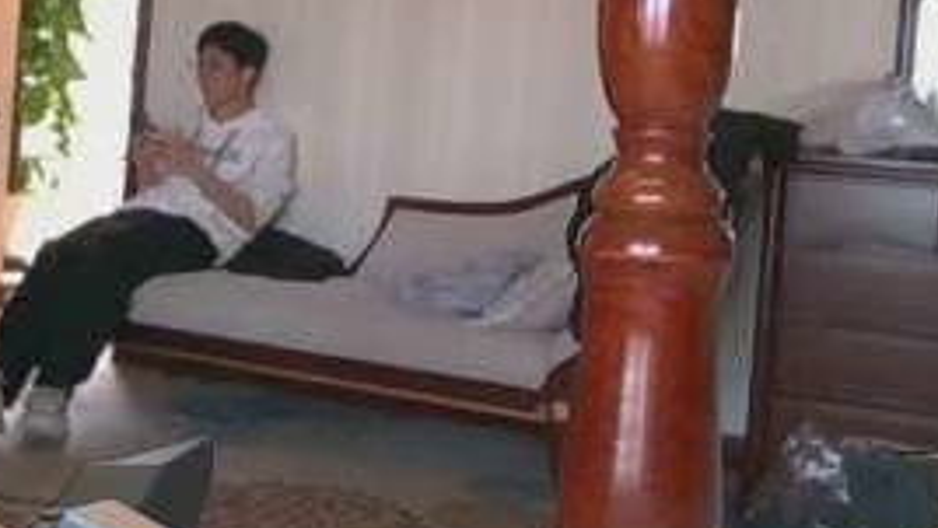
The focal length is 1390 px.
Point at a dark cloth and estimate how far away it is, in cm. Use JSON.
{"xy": [57, 323], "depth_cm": 350.0}
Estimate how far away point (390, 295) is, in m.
3.647
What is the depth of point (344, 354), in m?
3.404
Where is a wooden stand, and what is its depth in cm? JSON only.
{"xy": [642, 491], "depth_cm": 76.7}
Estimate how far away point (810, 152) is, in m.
3.272
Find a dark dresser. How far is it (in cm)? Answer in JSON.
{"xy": [908, 270], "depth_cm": 317.1}
